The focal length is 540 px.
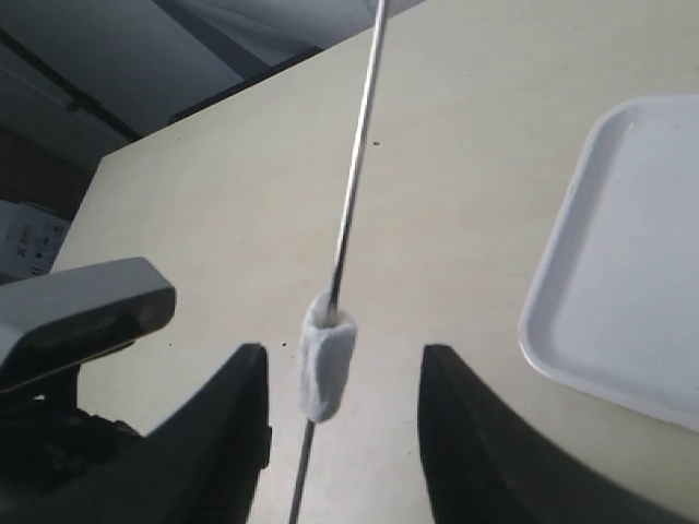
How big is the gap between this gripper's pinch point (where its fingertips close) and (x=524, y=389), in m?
0.24

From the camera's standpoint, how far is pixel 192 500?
0.216 ft

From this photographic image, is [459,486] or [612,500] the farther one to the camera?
[459,486]

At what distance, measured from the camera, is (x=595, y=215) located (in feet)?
1.15

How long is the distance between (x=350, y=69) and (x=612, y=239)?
0.39m

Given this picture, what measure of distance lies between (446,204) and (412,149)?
0.272 ft

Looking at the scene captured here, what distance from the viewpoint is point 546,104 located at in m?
0.42

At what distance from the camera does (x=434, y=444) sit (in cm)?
10.7

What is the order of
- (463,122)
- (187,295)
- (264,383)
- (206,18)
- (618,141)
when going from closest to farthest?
(264,383)
(618,141)
(463,122)
(187,295)
(206,18)

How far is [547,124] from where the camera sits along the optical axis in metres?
0.41

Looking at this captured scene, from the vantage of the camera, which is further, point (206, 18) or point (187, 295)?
point (206, 18)

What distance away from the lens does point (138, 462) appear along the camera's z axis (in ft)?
0.23

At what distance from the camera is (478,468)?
7.9 centimetres

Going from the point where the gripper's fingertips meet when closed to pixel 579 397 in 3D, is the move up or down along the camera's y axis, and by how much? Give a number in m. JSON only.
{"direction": "down", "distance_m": 0.058}

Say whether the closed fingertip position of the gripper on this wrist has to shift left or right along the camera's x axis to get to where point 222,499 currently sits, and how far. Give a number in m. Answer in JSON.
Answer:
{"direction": "left", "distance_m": 0.019}

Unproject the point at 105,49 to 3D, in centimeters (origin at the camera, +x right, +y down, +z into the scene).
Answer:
(-59.9, -47.1, 134.3)

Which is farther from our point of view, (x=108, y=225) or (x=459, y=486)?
(x=108, y=225)

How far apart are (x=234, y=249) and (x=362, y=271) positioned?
0.663 ft

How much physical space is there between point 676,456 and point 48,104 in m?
1.93

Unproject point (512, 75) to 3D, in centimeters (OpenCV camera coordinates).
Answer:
(14.0, -14.0, 46.0)

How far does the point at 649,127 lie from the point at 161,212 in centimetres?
63.0

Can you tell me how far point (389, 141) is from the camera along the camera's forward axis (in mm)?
523

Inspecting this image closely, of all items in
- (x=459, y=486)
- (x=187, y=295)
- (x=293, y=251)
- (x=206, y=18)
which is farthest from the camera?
(x=206, y=18)

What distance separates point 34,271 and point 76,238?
34.06 inches

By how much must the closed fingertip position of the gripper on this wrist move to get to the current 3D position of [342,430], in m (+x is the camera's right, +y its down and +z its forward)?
(-0.003, 0.109, 0.277)

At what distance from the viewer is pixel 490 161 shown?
43.0 cm

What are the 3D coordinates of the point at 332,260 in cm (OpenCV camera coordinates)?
(-1.4, 1.9, 49.4)
